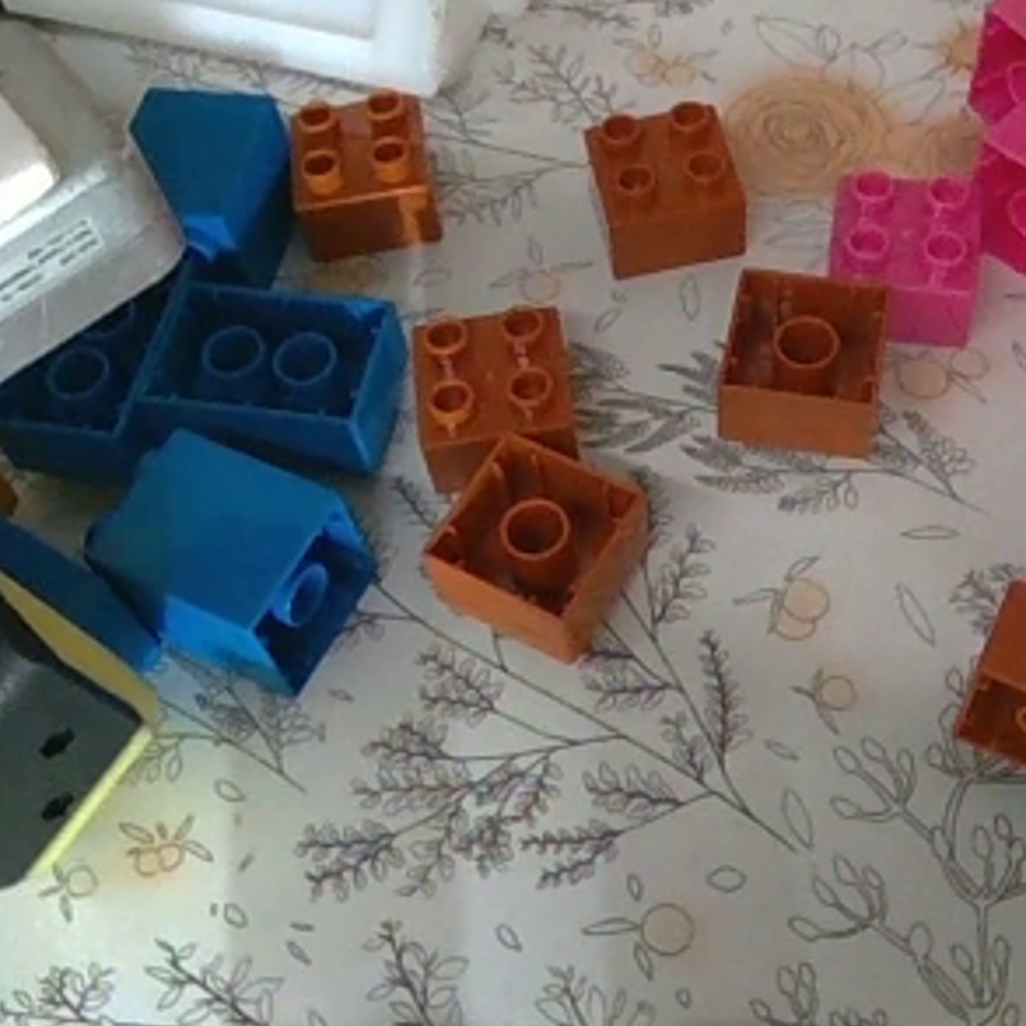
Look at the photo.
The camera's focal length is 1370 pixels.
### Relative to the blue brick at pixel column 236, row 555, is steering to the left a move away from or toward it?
toward

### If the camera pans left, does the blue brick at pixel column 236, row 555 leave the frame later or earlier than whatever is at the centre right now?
later

